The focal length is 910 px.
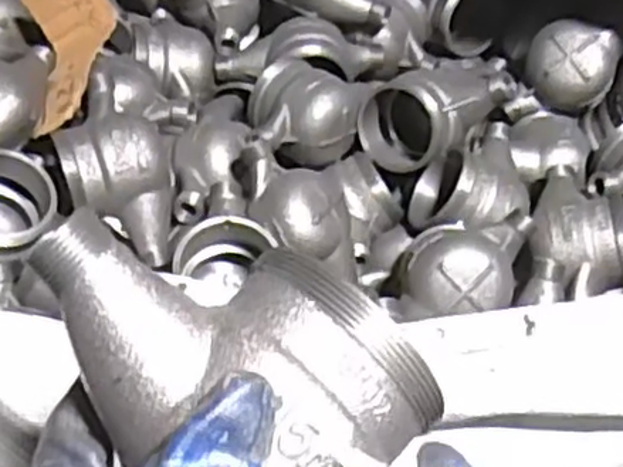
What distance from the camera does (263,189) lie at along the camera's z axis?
0.711 metres

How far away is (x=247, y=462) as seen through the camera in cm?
23.1

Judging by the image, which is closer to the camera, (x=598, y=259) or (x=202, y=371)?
(x=202, y=371)

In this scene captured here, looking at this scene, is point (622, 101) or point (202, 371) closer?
point (202, 371)

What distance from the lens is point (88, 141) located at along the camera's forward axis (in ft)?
2.249

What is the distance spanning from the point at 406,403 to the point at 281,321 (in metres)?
0.045

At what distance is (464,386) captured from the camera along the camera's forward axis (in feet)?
1.317

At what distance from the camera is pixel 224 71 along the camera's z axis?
86.0cm

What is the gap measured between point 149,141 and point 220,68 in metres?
0.183

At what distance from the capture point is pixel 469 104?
0.772 meters

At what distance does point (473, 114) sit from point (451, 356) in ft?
1.334

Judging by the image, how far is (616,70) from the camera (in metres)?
0.841

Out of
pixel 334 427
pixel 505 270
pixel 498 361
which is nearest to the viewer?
pixel 334 427

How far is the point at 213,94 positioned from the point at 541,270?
36.8 centimetres

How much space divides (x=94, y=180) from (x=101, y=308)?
1.445 ft

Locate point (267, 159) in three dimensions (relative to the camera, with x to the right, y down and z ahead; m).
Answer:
(-0.034, -0.057, 0.714)

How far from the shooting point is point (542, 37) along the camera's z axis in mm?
827

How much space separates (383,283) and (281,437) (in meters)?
0.528

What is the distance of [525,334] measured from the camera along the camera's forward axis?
16.40 inches

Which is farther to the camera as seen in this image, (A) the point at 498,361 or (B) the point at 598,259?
(B) the point at 598,259

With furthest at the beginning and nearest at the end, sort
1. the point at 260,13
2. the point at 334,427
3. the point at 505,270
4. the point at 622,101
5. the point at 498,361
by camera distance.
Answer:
1. the point at 260,13
2. the point at 622,101
3. the point at 505,270
4. the point at 498,361
5. the point at 334,427

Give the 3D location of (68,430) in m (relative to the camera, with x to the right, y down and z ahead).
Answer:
(-0.074, 0.060, 0.278)

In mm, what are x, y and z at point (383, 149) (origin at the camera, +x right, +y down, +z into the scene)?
(63, -73, 799)
